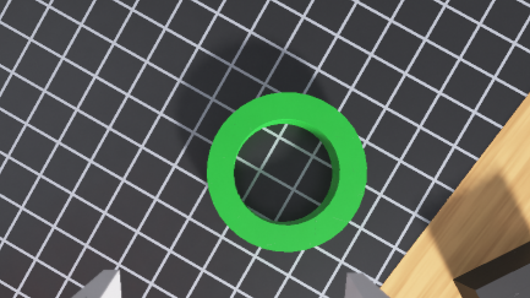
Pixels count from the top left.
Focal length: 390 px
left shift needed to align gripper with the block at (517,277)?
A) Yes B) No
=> B
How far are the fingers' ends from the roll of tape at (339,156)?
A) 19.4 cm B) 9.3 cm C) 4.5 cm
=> A
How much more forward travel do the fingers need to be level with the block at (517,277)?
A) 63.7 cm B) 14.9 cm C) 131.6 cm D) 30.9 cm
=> B
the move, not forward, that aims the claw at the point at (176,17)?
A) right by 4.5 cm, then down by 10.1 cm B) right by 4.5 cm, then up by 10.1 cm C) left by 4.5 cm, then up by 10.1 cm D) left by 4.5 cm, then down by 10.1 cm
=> C
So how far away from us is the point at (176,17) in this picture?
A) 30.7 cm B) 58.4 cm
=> A
